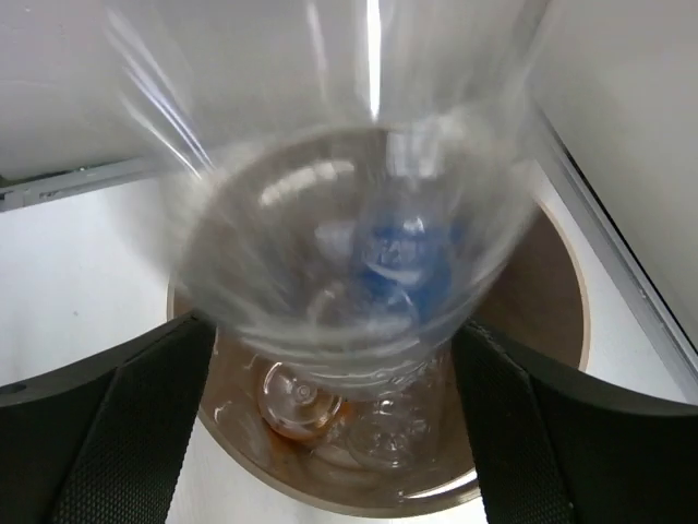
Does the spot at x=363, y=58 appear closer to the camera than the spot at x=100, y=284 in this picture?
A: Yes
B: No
B
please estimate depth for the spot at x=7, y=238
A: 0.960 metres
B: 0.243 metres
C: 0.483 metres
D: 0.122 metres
C
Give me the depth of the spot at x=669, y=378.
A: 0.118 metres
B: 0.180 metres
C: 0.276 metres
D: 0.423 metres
D
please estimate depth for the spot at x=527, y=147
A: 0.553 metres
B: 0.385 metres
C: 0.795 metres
A
